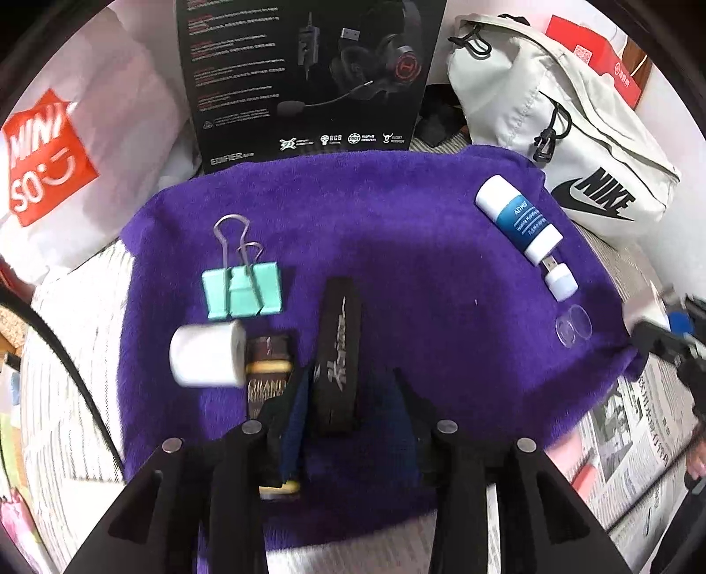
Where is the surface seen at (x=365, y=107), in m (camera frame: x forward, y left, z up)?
(0.194, -0.015, 0.178)

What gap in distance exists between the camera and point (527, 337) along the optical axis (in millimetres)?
150

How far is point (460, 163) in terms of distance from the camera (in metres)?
0.19

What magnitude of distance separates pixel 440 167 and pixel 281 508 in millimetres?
248

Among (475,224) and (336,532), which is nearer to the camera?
(336,532)

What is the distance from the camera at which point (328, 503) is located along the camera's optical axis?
0.326 feet

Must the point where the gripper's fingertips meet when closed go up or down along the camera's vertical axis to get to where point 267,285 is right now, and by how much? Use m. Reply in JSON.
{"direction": "up", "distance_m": 0.046}

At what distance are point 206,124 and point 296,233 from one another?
0.13 meters

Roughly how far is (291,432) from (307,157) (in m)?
0.17

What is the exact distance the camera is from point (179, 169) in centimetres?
18.2

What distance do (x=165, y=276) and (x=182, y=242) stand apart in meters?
0.03

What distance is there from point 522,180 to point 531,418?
8.21 inches

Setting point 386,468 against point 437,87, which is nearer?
point 386,468

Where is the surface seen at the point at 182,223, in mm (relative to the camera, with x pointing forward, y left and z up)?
(149, 110, 55)

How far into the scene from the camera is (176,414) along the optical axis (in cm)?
10.2

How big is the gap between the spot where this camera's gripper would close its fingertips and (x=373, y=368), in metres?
0.01

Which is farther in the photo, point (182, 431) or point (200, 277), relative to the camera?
point (200, 277)

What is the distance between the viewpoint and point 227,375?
106mm

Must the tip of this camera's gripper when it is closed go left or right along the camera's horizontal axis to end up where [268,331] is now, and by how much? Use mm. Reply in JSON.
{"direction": "left", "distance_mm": 42}

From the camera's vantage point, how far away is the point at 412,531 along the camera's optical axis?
9.8 centimetres

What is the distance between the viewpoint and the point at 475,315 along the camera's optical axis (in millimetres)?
154

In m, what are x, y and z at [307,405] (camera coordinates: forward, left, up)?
(0.111, 0.018, -0.043)

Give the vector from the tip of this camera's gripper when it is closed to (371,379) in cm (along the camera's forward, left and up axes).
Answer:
(0.0, -1.2, -0.1)

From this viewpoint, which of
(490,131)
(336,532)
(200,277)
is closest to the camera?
(336,532)

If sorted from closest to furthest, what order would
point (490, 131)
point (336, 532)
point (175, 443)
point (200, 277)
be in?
point (175, 443), point (336, 532), point (200, 277), point (490, 131)

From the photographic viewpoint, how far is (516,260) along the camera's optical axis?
18.1 centimetres

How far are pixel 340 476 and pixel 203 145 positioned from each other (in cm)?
25.6
